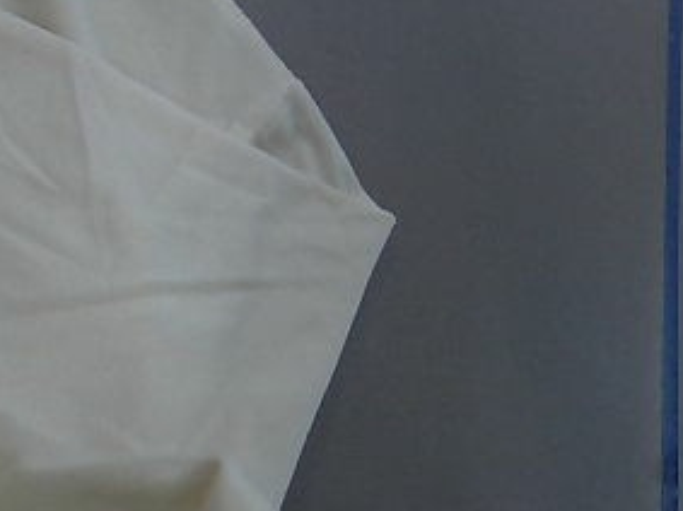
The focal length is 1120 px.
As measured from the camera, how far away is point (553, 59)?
0.416m

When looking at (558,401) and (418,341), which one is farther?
(558,401)

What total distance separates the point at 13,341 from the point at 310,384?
0.083 m

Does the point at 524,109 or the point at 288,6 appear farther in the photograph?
the point at 524,109

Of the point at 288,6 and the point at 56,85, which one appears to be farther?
the point at 288,6

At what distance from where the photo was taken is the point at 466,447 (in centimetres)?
33.8

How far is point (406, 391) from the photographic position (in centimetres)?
32.5

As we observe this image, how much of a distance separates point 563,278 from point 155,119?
17.3cm

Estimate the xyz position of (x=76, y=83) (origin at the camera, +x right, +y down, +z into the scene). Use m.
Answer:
(-0.063, -0.041, 0.263)

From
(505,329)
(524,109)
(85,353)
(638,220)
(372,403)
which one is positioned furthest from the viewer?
(638,220)

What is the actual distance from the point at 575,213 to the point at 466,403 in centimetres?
9.8

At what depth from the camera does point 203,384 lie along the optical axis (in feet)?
0.872

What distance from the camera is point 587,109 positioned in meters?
0.426

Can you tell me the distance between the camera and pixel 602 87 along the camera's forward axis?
17.17 inches

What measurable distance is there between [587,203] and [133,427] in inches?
8.66

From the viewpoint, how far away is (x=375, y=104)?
1.122 feet

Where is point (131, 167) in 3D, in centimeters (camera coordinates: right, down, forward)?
(-5.0, -2.1, 26.8)

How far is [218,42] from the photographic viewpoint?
298mm

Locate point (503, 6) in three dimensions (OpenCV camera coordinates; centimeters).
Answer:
(5.7, -8.8, 40.1)

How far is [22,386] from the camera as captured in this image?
0.772ft

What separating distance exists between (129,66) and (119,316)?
65 millimetres

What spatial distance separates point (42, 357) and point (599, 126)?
0.258 m

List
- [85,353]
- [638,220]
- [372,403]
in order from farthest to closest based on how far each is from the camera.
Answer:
[638,220] → [372,403] → [85,353]
